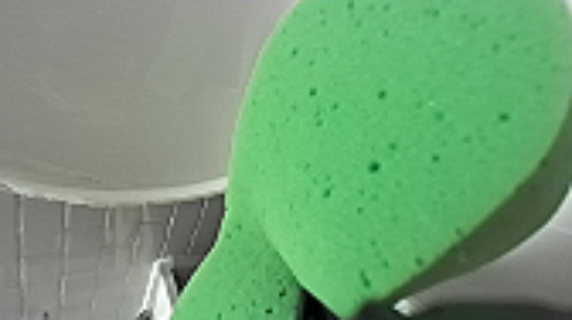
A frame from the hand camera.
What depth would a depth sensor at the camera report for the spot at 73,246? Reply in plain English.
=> Estimated at 73.3 cm.
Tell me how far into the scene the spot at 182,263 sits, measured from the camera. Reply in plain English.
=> Around 93.1 cm.
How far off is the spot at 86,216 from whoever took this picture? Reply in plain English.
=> 69.7 cm.
